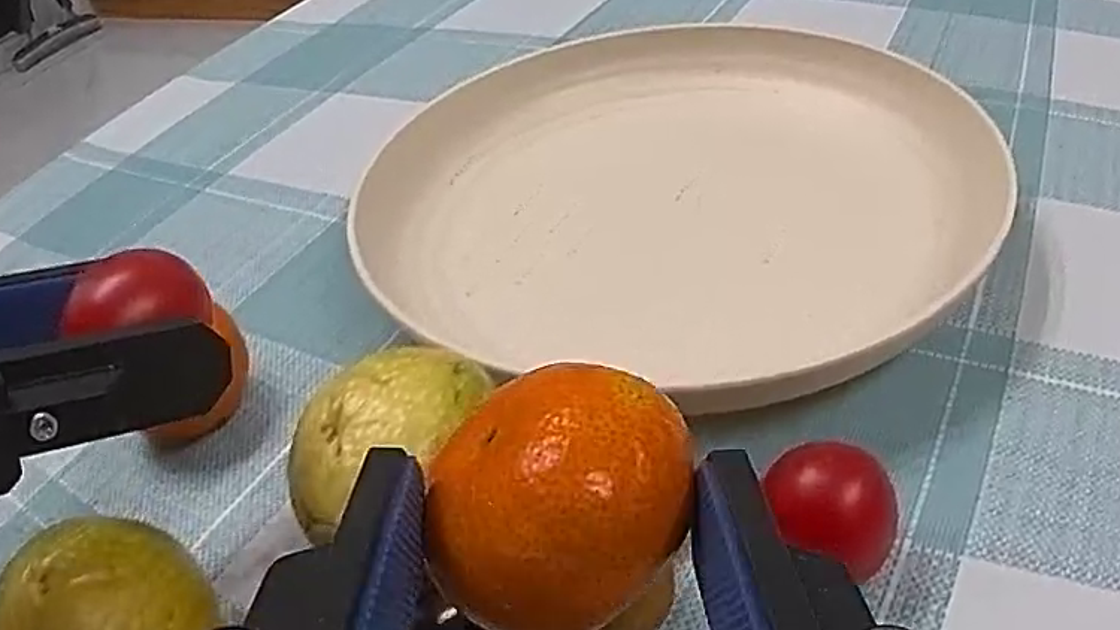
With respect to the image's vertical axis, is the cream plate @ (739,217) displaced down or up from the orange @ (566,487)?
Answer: up
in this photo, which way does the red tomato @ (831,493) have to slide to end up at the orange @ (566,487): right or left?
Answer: left
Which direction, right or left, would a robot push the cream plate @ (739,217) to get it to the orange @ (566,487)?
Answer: left
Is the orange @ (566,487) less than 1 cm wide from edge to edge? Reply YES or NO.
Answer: NO.
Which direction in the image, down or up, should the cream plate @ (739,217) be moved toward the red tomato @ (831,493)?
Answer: down
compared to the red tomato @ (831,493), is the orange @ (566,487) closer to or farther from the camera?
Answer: closer
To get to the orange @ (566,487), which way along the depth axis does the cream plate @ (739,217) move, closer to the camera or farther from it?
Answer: closer
